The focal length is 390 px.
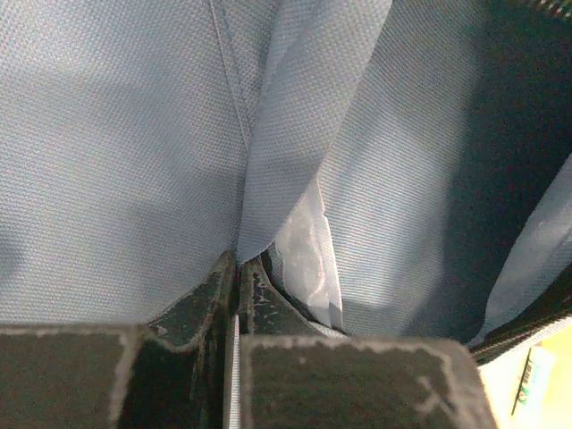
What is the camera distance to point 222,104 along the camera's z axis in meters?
0.12

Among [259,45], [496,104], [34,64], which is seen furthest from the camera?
[496,104]

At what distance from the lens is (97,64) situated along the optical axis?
0.10 m

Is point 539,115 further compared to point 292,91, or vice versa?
point 539,115

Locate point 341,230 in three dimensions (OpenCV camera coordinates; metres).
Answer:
(0.020, 0.006, 0.144)

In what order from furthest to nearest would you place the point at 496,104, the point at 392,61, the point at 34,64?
the point at 496,104 > the point at 392,61 > the point at 34,64

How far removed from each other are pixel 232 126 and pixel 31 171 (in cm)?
6.0

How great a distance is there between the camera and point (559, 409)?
16.00 inches

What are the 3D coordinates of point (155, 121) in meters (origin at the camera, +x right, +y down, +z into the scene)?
(-0.039, -0.028, 0.113)

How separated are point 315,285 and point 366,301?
1.17 inches

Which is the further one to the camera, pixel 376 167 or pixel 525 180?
pixel 525 180

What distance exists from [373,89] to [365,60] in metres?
0.04

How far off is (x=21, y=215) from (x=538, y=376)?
1.580 feet

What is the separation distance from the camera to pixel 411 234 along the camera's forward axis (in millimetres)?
163

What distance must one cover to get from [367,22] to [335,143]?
0.151ft

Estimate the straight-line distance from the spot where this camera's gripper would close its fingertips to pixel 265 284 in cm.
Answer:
4.3

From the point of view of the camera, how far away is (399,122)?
144mm

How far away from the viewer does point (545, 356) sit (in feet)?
1.33

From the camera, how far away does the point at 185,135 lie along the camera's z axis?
0.12 m

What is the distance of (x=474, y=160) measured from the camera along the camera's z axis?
0.17 m

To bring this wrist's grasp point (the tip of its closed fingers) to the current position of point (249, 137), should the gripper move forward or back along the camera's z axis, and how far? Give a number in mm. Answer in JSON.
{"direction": "back", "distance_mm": 24}

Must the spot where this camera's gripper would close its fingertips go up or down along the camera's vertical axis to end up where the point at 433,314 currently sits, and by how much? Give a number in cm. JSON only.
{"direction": "down", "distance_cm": 2.7}

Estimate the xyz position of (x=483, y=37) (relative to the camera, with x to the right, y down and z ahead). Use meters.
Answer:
(0.073, -0.066, 0.149)

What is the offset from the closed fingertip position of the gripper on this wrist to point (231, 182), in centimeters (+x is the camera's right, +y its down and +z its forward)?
(-0.1, -2.9, -1.9)

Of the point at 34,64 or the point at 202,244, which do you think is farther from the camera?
the point at 202,244

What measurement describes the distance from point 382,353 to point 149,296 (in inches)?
4.41

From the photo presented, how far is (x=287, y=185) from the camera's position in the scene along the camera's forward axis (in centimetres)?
11.8
